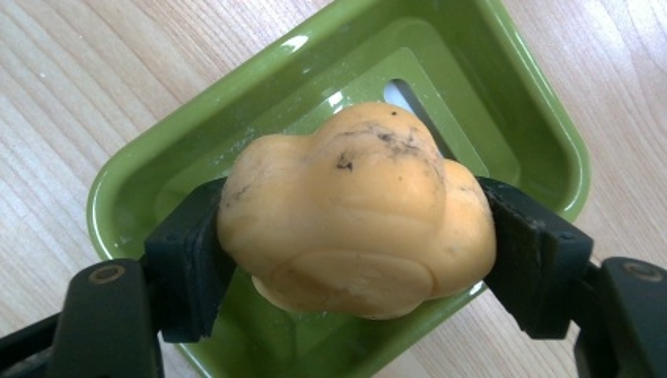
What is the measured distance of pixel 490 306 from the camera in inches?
5.47

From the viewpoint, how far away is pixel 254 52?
4.99 inches

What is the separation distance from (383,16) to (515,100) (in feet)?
0.16

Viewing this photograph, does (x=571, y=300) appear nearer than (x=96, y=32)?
Yes

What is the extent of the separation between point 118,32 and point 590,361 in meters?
0.16

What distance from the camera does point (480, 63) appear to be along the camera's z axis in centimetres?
11.1

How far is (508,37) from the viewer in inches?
4.01

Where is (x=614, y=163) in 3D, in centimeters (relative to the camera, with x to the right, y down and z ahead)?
(11.9, -1.1, 14.3)

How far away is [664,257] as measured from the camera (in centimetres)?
14.8

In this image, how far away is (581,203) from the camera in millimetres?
109

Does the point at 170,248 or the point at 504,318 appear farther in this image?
the point at 504,318

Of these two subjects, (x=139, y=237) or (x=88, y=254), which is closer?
(x=139, y=237)

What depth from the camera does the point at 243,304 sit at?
0.11 meters

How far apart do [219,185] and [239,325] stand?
0.05 meters

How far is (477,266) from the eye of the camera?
0.226ft

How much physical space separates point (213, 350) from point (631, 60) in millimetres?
194

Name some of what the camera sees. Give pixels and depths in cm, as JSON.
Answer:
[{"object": "lumpy yellow-orange soap bar", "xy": [357, 210], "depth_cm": 6.0}, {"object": "green soap dish", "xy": [159, 150], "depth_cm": 9.3}]

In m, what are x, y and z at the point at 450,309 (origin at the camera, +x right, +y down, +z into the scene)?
(0.036, 0.037, 0.106)
